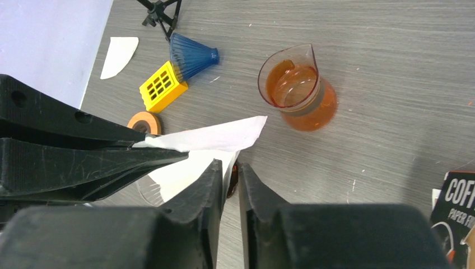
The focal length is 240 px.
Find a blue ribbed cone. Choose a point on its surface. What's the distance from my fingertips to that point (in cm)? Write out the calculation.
Where the fingertips would meet: pixel (229, 166), depth ~ 14.9 cm
Blue ribbed cone: pixel (192, 56), depth ~ 44.8 cm
Forward = object depth - fingertip depth = 44.8 - 14.9 = 29.9 cm
Right of the fingertips ~ -7.5 cm
Down from the fingertips ~ -16.8 cm
Straight-line distance = sqrt(forward**2 + right**2 + down**2) = sqrt(29.9**2 + (-7.5)**2 + (-16.8)**2) = 35.1 cm
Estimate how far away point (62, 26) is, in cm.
66.0
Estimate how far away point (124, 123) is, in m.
0.59
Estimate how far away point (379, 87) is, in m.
0.35
